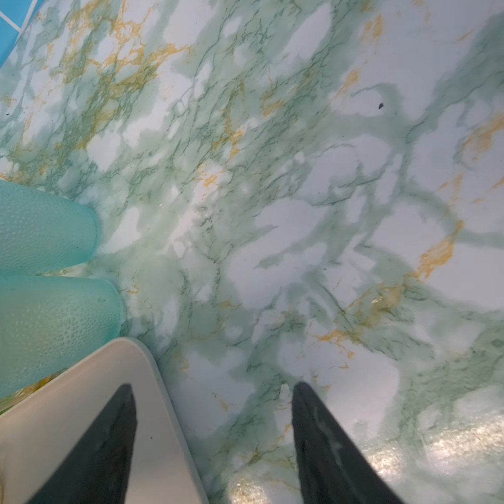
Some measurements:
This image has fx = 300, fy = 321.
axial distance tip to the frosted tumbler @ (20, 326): 8.5 centimetres.
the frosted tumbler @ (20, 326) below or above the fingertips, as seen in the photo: Above.
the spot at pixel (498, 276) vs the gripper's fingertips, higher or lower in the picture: Higher.
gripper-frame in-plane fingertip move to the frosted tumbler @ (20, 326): 12.2 centimetres to the left / 5.3 centimetres down.
